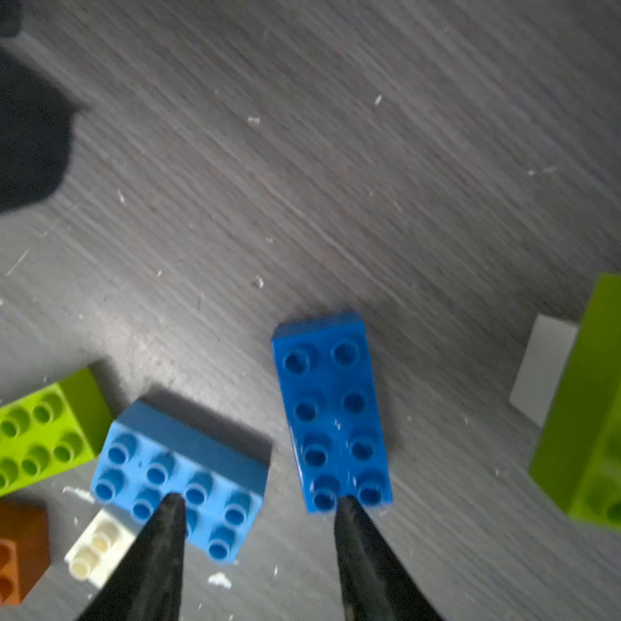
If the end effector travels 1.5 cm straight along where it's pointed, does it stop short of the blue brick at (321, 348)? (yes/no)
Yes

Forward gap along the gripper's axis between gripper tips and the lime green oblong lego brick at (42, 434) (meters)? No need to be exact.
0.04 m

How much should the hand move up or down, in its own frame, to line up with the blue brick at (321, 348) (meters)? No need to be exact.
Up by 0.03 m

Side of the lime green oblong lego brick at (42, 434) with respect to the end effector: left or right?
Left

